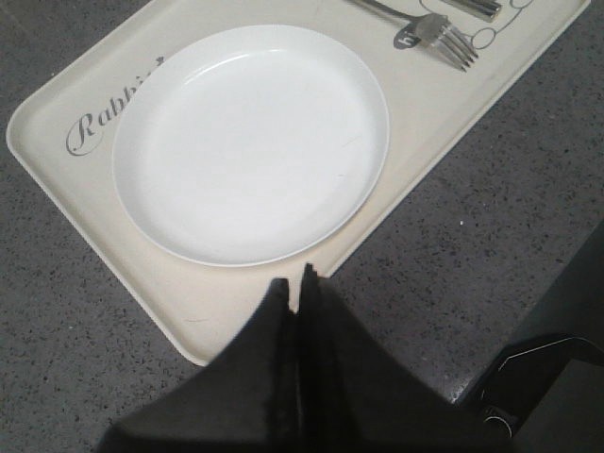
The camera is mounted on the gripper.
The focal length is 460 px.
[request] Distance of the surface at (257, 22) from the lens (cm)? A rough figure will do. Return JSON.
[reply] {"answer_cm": 38}
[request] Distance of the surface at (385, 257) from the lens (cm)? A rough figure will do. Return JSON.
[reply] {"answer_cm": 28}
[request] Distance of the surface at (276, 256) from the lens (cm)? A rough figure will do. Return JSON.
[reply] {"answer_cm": 28}
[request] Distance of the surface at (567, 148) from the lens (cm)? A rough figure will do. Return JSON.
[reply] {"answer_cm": 29}
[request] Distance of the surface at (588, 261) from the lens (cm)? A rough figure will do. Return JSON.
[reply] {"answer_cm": 27}
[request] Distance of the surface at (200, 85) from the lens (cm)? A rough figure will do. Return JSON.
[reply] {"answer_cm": 35}
